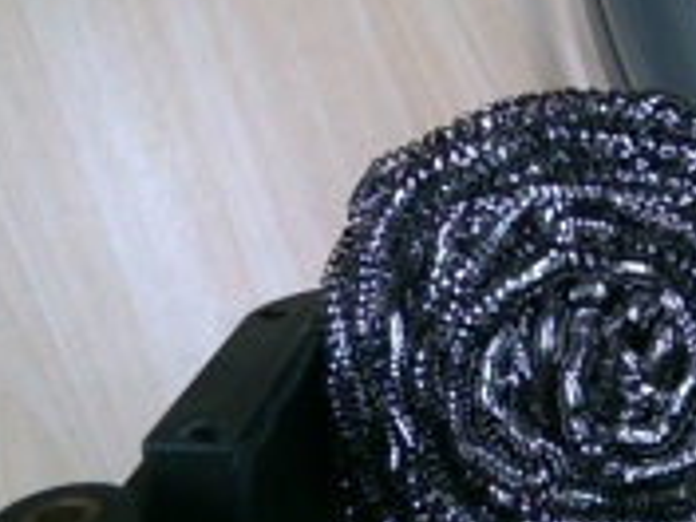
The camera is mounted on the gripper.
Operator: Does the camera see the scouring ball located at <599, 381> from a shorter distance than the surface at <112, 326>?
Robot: Yes
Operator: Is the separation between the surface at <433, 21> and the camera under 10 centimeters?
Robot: No
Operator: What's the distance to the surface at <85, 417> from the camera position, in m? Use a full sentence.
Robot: From the lens, the surface at <85, 417> is about 0.222 meters away.
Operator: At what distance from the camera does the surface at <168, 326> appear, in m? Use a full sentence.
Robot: From the viewpoint of this photo, the surface at <168, 326> is 0.220 meters away.
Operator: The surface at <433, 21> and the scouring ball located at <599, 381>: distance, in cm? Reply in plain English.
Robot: Straight-line distance, the surface at <433, 21> to the scouring ball located at <599, 381>: 15.9 centimeters.
